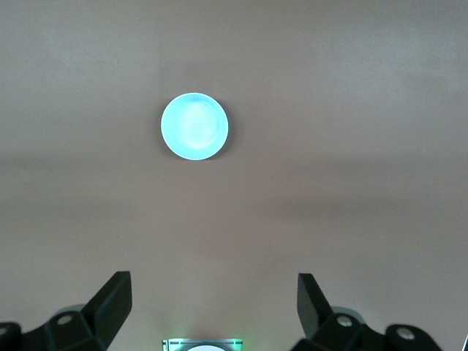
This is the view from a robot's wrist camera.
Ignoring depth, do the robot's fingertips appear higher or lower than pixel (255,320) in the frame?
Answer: higher
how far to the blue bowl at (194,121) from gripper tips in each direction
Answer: 6.5 cm to the left, 12.1 cm up and 39.6 cm forward
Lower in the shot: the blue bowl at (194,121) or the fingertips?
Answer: the fingertips
